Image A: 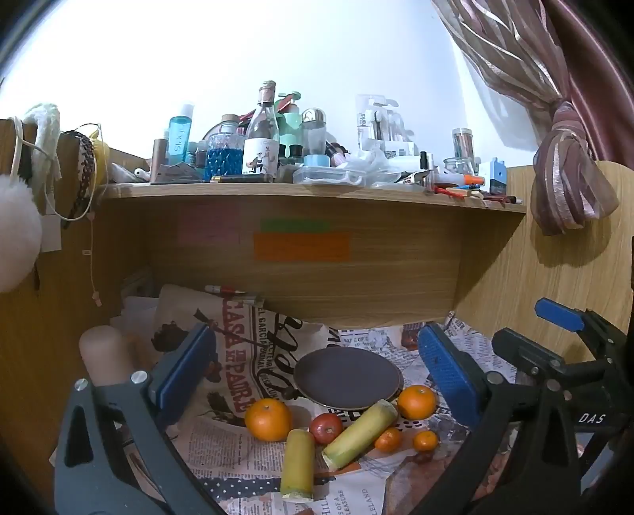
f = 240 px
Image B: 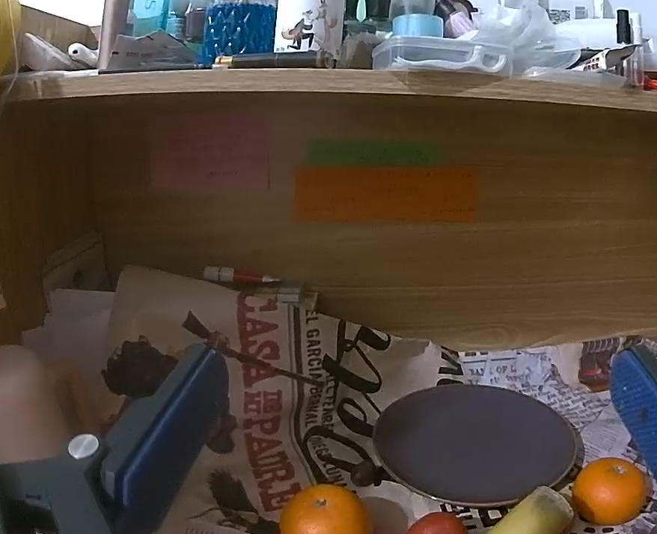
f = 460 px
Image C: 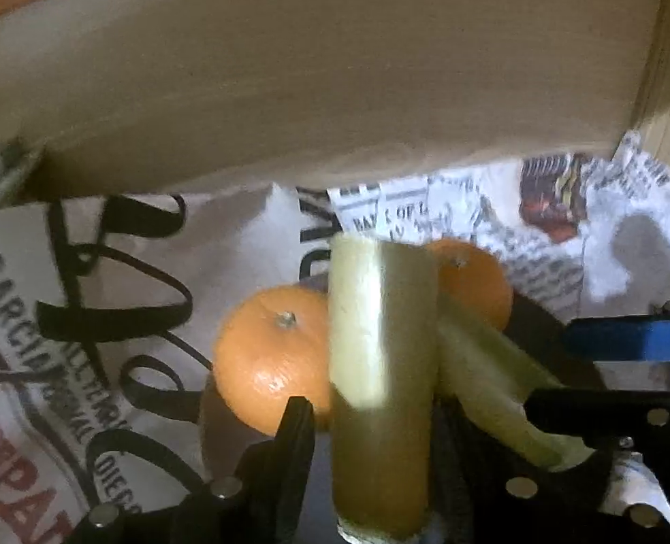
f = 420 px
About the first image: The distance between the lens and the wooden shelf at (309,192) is 29.0 cm.
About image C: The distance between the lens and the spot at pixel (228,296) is 22.3 cm.
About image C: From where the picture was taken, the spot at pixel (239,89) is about 22.0 cm away.
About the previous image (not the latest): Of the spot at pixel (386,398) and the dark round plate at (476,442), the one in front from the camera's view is the dark round plate at (476,442).
